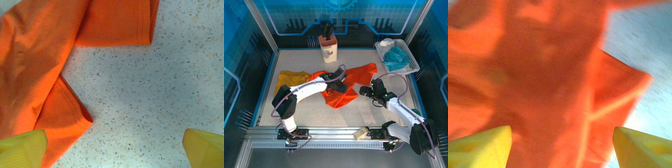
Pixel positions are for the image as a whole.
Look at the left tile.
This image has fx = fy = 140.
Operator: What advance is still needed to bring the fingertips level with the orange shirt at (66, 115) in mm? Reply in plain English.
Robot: Along the gripper's pointing direction, the orange shirt at (66, 115) lies ahead of the fingertips by 87mm.
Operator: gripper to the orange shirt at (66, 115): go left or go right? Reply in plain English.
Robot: For alignment with the orange shirt at (66, 115), the direction of travel is left.
